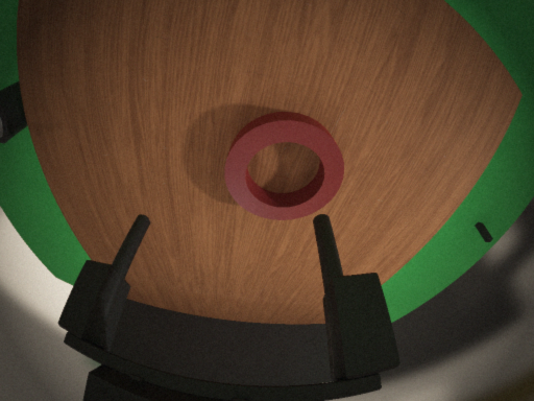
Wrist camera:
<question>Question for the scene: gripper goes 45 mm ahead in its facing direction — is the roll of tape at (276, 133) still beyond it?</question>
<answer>yep</answer>
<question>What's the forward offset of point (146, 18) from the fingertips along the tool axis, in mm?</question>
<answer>106 mm</answer>
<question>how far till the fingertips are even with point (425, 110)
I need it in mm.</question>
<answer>114 mm</answer>
